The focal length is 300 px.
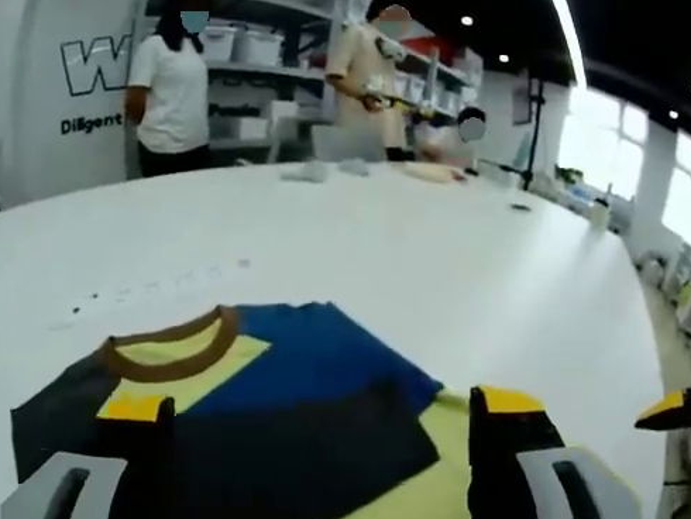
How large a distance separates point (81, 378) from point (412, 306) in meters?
0.349

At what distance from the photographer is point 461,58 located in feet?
12.515

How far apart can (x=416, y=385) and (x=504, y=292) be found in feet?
0.847

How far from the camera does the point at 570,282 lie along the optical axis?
0.474m

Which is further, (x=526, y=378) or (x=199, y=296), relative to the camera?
(x=199, y=296)

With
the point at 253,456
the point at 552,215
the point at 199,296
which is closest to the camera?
the point at 253,456

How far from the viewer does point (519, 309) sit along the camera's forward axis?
14.42 inches

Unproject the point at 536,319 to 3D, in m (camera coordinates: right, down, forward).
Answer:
(0.266, 0.082, 0.348)

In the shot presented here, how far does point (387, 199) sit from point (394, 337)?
519mm

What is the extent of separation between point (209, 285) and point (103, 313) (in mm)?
131

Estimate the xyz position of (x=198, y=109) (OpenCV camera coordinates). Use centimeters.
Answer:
(-67.0, -70.3, 114.6)

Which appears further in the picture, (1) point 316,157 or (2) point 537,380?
(1) point 316,157

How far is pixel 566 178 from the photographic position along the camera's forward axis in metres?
2.860

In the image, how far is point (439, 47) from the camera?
3.527 m

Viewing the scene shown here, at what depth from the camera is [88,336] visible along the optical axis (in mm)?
204

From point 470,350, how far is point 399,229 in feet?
1.063

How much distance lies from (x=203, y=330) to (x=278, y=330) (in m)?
0.070

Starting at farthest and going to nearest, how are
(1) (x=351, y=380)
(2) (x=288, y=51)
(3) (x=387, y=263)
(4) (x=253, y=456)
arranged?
(2) (x=288, y=51) → (3) (x=387, y=263) → (1) (x=351, y=380) → (4) (x=253, y=456)

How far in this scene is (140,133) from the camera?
3.334 feet

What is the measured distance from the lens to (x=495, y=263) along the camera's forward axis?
1.633 ft

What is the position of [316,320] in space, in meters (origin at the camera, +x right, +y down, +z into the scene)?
(-0.028, 0.060, 0.288)

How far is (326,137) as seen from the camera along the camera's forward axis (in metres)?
1.161

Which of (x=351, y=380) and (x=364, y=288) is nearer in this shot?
(x=351, y=380)
